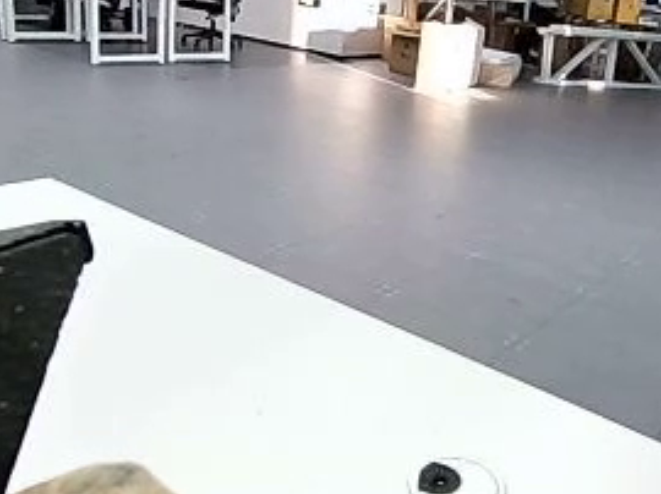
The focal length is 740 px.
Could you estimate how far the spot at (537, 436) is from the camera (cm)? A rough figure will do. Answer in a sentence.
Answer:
The depth of the spot at (537, 436) is 45 cm.
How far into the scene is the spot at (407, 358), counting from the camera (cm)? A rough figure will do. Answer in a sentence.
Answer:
Relative to the camera, the spot at (407, 358) sits at a depth of 53 cm.
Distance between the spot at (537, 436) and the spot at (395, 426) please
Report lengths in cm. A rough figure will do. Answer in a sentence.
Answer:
A string stretched from the spot at (537, 436) to the spot at (395, 426) would measure 9 cm.
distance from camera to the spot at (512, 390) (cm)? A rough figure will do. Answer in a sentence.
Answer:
From the viewpoint of this photo, the spot at (512, 390) is 50 cm away.
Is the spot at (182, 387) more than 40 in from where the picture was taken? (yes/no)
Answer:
no
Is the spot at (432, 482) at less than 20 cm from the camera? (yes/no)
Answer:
no
